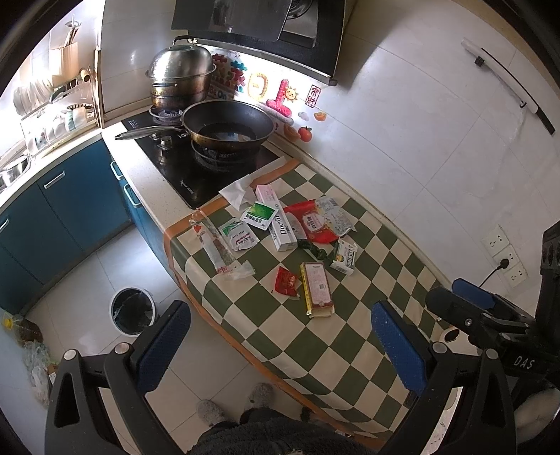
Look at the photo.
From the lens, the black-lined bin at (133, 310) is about 831 millimeters away.
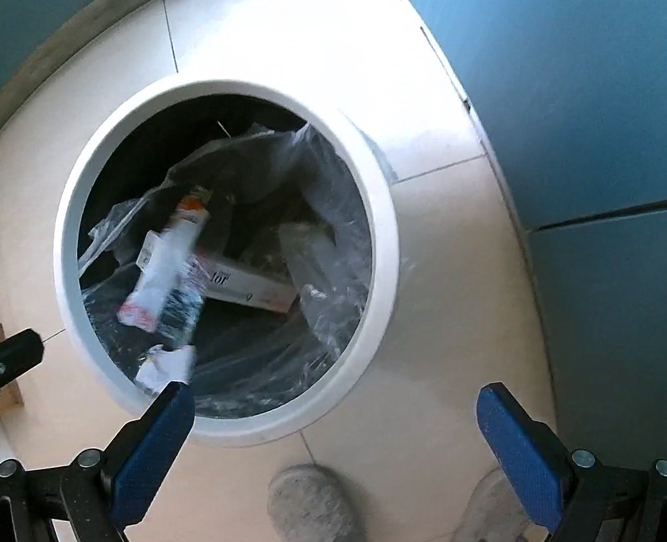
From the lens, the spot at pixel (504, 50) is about 220 millimeters away.
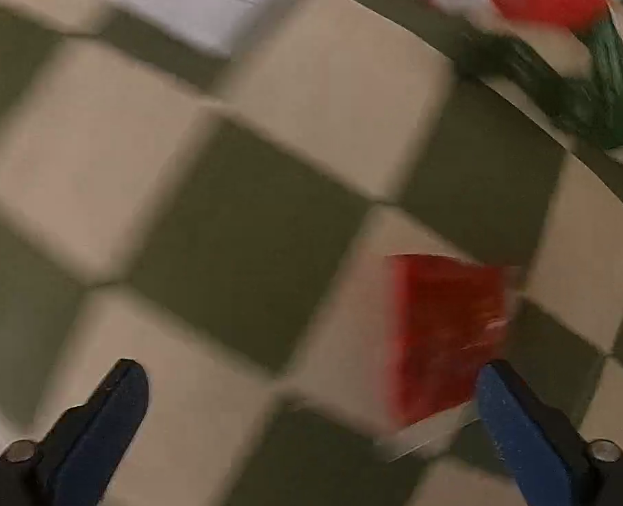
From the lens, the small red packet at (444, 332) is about 171 millimeters away.
